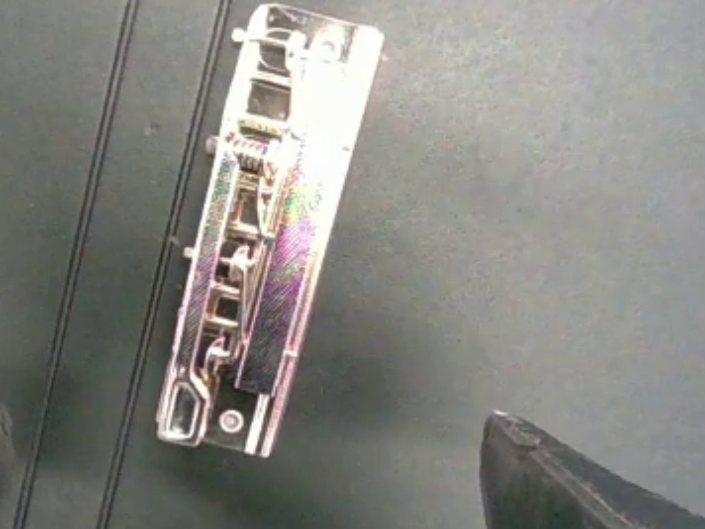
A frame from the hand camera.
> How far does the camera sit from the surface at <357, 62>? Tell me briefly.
From where the picture was taken, the surface at <357, 62> is about 19.6 centimeters away.
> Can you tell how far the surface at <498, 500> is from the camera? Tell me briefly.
Seen from the camera, the surface at <498, 500> lies at a depth of 13.8 centimeters.
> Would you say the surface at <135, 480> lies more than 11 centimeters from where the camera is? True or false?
true
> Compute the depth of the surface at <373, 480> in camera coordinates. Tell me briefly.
The surface at <373, 480> is at a depth of 20.8 centimeters.
